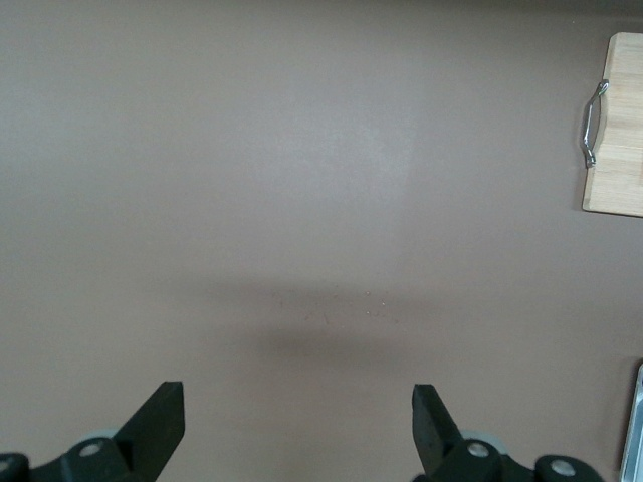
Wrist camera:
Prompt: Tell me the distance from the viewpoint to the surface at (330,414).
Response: 0.593 m

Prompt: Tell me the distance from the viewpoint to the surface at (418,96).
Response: 0.542 m

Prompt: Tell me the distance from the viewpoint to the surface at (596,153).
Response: 0.532 m

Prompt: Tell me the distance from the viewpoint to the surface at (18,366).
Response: 0.606 m

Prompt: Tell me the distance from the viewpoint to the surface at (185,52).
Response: 0.547 m

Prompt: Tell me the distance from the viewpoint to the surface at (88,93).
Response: 0.558 m

